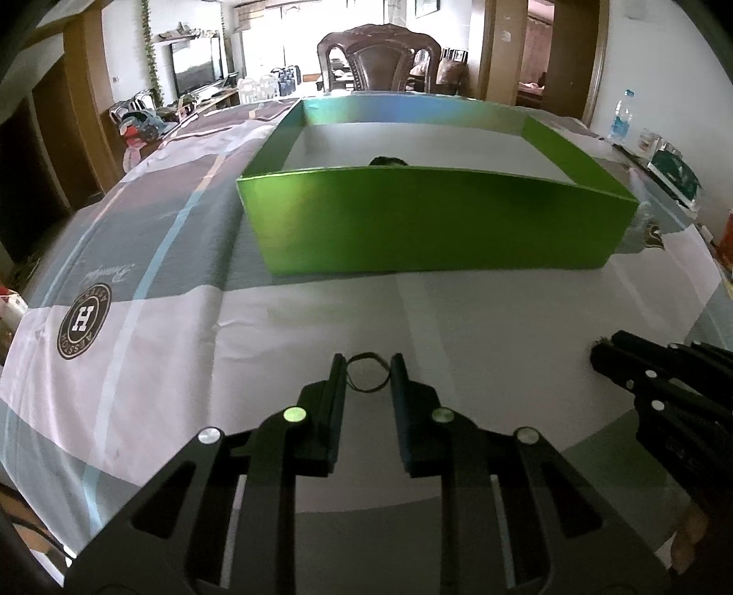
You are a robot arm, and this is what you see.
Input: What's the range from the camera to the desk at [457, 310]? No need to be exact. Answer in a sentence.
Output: I'd say 6 inches.
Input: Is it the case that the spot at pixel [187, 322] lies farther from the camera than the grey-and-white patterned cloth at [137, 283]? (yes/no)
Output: No
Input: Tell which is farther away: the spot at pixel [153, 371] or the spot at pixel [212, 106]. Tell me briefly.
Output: Looks like the spot at pixel [212, 106].
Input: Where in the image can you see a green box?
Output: [434, 220]
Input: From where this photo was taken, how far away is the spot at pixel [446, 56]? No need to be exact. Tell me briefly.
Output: Roughly 86 inches from the viewpoint.
